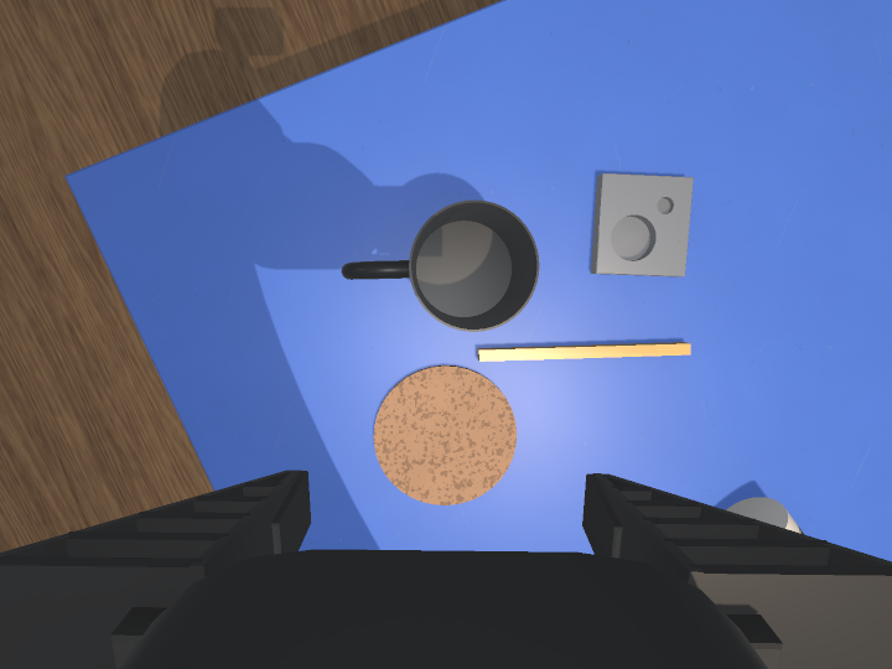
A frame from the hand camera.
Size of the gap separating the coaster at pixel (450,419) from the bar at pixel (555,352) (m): 0.009 m
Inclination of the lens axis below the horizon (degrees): 83°
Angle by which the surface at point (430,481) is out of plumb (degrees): 90°
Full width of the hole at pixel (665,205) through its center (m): 0.012 m
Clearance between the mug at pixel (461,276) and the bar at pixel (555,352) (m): 0.022 m
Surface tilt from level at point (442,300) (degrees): 0°
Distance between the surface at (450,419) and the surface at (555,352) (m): 0.088 m
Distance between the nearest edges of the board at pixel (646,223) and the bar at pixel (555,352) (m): 0.047 m
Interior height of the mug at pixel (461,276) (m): 0.076 m
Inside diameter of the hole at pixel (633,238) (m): 0.031 m
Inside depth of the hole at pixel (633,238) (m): 0.009 m
